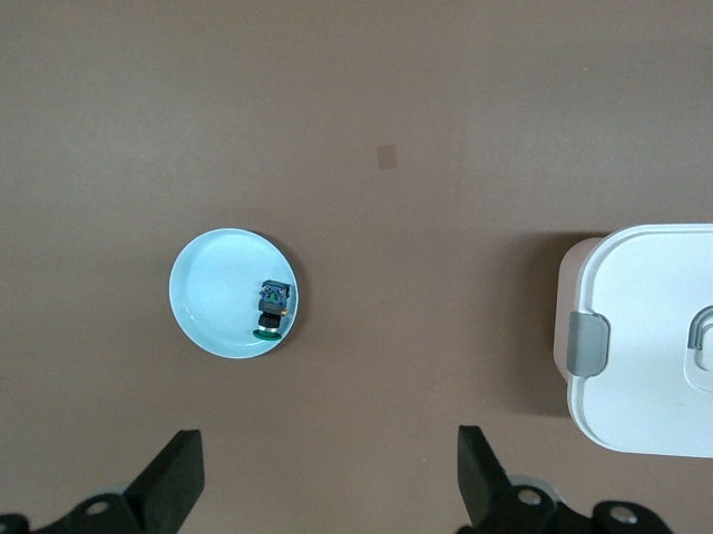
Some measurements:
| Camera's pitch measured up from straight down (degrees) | 11 |
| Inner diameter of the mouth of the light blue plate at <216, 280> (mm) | 164 |
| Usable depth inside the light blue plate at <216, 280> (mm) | 16 |
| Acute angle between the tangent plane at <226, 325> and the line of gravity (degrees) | 89 |
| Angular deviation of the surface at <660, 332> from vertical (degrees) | 89 |
